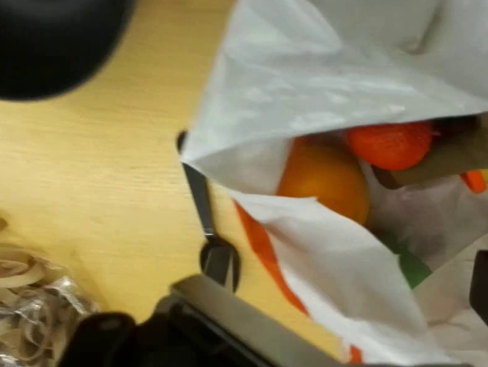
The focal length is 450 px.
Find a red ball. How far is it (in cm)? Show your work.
Position in the image: (389, 144)
Edges: (352, 150), (430, 145)
Size in the image = sqrt((430 - 352)^2 + (150 - 145)^2) = 78 px
Physical size ≈ 4.3 cm
Depth = focal length * physical size / size in the image = 450 * 4.3 / 78 = 24.8 cm
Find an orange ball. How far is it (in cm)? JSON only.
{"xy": [328, 177], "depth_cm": 27.7}
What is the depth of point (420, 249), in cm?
36.6
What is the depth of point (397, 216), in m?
0.354
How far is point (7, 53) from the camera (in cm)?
28.2
